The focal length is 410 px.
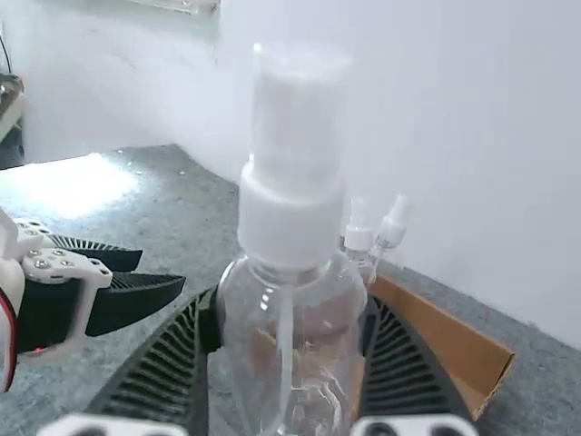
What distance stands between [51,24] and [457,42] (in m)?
1.00

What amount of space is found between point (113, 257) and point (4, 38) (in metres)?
1.32

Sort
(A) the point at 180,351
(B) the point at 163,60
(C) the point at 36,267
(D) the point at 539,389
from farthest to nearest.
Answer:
(B) the point at 163,60, (D) the point at 539,389, (C) the point at 36,267, (A) the point at 180,351

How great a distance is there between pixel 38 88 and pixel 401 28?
108.7cm

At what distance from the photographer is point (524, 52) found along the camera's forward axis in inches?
18.61

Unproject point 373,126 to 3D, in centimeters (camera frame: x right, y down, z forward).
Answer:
(11.5, -14.1, 62.7)

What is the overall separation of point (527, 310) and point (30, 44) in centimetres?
133.5

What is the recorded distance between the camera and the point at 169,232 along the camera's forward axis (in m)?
0.61

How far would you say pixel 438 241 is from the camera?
61.9cm

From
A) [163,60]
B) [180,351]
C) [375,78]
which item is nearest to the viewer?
[180,351]

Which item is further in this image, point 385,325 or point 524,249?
point 524,249

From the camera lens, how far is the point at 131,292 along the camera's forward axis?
0.21 m

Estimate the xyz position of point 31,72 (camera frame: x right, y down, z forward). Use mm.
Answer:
(-762, -418, 1166)

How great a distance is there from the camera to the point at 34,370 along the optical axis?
0.34 m

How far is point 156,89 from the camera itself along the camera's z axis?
871 millimetres

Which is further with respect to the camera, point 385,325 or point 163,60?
point 163,60

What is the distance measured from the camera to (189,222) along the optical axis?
0.64 meters

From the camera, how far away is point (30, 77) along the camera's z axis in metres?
1.18

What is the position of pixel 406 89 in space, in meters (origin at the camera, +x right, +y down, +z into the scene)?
(0.151, -0.181, 0.575)

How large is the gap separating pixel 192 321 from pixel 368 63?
55.9 cm

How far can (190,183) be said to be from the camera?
75.1cm

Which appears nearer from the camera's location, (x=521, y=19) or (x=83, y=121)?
(x=521, y=19)

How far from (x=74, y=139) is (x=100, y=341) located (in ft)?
3.09
